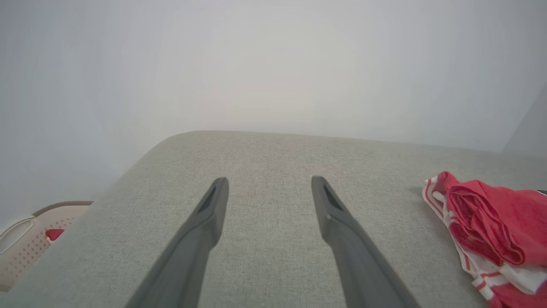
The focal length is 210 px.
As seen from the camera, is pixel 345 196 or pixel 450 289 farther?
pixel 345 196

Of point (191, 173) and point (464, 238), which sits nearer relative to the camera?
point (464, 238)

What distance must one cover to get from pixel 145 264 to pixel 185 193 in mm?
100

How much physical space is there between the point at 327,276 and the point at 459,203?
0.549 ft

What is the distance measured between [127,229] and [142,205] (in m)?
0.037

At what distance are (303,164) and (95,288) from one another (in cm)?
28.1

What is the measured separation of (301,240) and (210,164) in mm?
194

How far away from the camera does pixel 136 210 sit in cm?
27.0

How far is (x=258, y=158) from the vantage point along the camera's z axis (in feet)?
1.152

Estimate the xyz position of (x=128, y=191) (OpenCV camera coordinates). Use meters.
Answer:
(-0.210, 0.063, 0.304)

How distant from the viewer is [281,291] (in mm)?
189

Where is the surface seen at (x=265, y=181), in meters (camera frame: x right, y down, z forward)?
(-0.010, 0.047, 0.301)

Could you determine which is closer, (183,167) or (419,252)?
(419,252)

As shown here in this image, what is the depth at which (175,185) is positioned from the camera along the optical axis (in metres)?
0.306

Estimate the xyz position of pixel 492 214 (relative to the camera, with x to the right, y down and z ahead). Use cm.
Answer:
(22.1, 6.6, 19.9)

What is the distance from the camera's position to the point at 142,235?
237mm

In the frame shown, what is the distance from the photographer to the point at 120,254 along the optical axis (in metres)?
0.219

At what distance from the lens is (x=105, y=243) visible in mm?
231

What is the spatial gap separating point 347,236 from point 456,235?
238 mm

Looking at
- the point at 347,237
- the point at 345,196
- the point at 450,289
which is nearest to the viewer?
the point at 347,237

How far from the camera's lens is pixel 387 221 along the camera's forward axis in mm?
237

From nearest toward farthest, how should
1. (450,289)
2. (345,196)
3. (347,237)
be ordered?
(347,237), (450,289), (345,196)

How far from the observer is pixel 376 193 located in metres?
0.272
